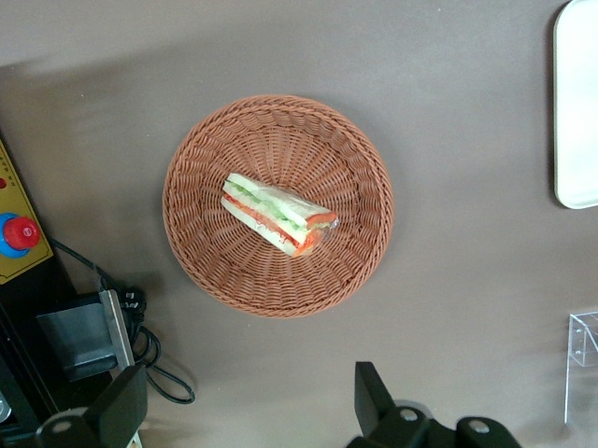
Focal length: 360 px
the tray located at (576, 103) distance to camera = 45.9cm.
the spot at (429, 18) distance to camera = 43.9cm.
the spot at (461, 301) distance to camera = 55.6cm.
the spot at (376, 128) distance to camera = 47.9cm.
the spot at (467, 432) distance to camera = 9.8cm.
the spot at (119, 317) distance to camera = 47.7cm.
